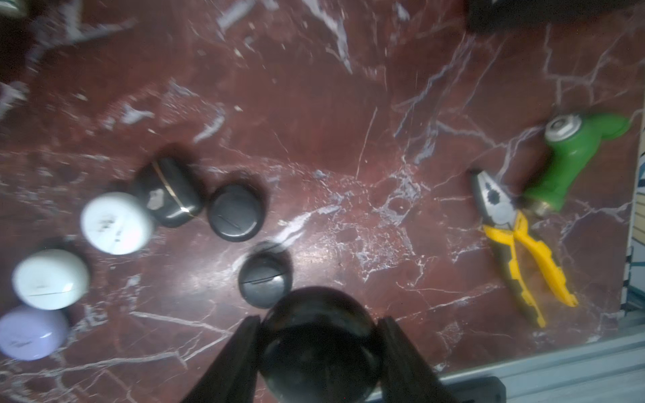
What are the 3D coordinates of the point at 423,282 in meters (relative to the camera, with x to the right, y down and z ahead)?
(0.111, 0.081, 0.234)

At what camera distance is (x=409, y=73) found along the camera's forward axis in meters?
0.195

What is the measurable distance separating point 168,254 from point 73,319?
114mm

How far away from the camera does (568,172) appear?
199 millimetres

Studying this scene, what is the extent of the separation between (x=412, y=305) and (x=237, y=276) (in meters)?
0.182

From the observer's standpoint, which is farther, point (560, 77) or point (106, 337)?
point (106, 337)

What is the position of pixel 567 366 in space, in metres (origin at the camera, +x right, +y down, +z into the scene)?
(0.293, 0.183, 0.264)

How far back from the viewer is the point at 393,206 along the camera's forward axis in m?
0.217

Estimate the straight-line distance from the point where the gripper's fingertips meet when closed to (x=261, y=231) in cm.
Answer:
13.2

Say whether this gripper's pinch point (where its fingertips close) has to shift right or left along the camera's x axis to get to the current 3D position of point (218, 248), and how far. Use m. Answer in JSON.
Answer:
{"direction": "left", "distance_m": 0.093}

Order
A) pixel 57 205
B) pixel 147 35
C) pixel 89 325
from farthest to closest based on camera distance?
pixel 89 325
pixel 57 205
pixel 147 35

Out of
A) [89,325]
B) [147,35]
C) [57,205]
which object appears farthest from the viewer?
[89,325]

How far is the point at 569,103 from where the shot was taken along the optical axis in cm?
20.8

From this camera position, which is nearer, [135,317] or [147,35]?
[147,35]

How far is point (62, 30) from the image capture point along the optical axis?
6.86 inches

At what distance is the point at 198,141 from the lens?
196mm

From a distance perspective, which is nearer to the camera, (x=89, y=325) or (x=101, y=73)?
(x=101, y=73)

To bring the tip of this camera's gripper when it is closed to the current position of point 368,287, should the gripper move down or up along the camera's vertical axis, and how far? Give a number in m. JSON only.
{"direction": "down", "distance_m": 0.035}

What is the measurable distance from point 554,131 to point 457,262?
0.136 m

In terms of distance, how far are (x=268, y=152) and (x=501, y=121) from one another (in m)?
0.214

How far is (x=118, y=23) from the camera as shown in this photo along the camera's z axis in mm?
176

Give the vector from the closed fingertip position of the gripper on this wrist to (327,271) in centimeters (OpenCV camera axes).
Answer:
(1.0, 1.7, 13.0)

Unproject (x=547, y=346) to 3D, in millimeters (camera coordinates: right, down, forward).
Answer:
(263, 157, 258)

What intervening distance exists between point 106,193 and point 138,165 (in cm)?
3.2

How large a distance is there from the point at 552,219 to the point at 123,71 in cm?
41.4

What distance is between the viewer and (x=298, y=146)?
0.660 ft

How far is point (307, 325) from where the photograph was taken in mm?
75
